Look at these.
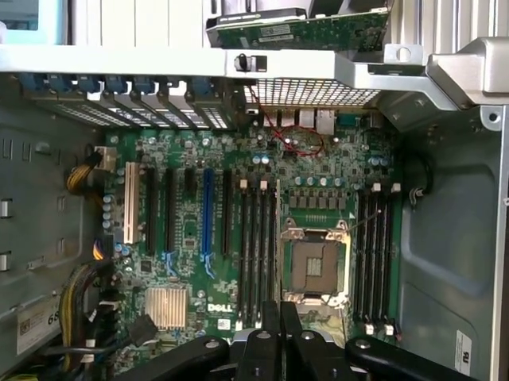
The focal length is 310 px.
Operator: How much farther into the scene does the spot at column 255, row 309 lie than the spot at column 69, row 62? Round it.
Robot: 6 inches
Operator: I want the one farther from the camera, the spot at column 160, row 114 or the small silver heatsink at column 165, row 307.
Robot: the small silver heatsink at column 165, row 307
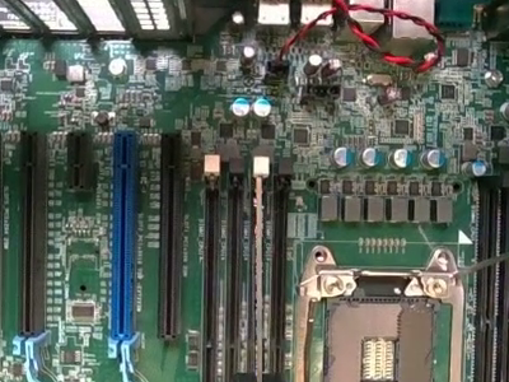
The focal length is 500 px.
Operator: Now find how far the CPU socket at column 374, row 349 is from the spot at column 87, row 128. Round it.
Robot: 6 inches
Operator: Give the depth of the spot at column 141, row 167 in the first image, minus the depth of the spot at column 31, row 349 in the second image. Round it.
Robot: 5 inches
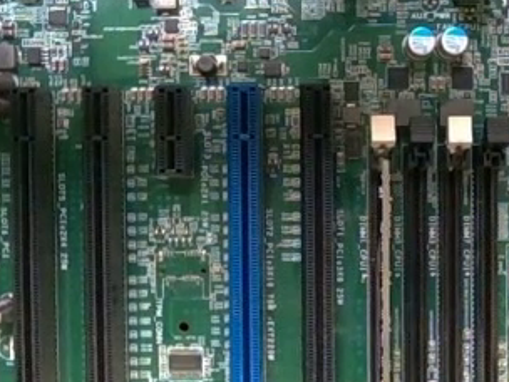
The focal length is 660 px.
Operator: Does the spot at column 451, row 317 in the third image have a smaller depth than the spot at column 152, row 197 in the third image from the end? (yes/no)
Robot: yes
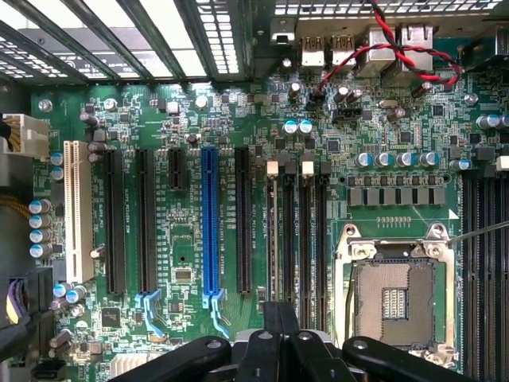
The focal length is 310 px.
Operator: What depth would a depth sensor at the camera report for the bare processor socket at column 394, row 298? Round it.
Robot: 8 inches
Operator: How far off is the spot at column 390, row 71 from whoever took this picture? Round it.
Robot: 7 inches
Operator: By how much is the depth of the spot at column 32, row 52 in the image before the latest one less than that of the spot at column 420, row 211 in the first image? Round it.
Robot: 4 inches
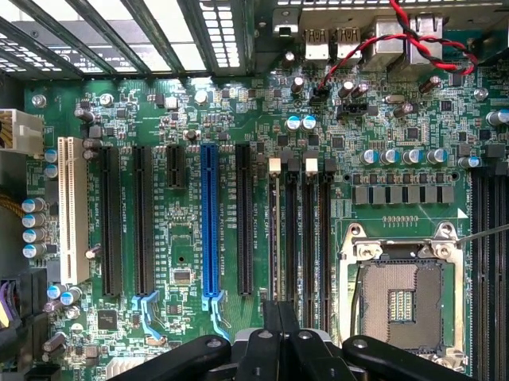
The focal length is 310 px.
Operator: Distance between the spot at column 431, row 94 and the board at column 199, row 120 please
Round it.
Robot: 6 inches
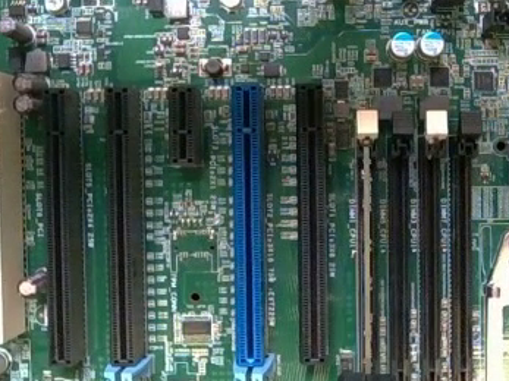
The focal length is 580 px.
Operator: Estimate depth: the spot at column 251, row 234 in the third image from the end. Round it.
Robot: 8 inches
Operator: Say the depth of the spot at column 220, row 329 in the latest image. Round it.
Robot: 8 inches
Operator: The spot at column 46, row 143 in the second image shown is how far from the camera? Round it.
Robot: 9 inches
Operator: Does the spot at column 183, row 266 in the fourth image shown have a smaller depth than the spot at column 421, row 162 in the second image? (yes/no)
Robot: yes
